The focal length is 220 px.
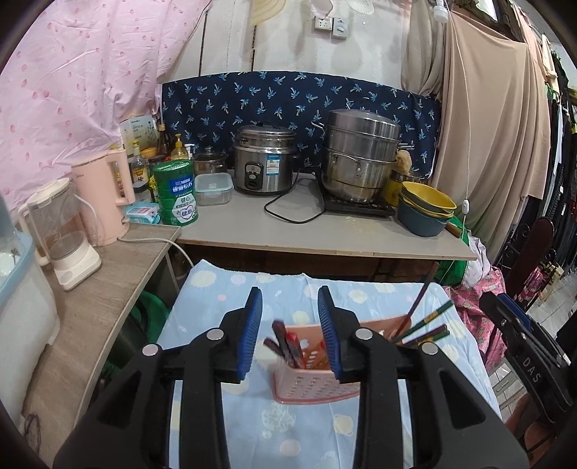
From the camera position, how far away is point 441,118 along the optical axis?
2.619ft

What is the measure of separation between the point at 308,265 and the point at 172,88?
1.065m

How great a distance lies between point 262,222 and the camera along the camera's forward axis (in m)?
0.688

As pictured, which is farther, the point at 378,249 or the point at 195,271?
the point at 378,249

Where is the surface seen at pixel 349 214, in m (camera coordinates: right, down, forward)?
(0.225, -0.071, 0.795)

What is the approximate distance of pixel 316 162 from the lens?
108.4cm

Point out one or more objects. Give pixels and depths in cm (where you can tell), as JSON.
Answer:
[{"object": "blue dotted cloth", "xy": [224, 307]}, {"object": "steel steamer pot", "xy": [359, 155], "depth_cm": 67.4}, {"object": "rice cooker", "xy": [265, 164], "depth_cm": 77.0}, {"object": "side shelf", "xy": [105, 299], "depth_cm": 32.3}, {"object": "counter", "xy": [325, 235], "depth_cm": 66.2}, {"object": "green tin", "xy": [177, 193], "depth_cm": 56.6}]

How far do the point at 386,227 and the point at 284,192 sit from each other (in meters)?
0.422

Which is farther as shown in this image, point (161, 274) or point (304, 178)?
point (304, 178)

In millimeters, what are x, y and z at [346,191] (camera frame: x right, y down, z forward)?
(203, -153, 760)

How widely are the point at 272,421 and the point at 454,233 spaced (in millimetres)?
939

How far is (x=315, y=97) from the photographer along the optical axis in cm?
87.2

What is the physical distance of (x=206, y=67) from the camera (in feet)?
2.799

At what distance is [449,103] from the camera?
71.4 cm

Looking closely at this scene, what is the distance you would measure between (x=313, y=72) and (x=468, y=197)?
1103 mm

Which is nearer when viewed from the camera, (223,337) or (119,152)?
(223,337)

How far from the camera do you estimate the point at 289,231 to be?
2.154ft

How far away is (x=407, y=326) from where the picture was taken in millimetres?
266
